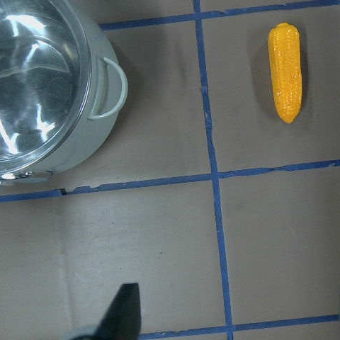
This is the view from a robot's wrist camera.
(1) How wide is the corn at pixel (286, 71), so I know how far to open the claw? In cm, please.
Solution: I'd say 4.3 centimetres.
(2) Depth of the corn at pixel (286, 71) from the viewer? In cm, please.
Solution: Somewhere near 45.6 centimetres.
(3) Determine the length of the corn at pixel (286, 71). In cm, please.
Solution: It measures roughly 13.8 centimetres.
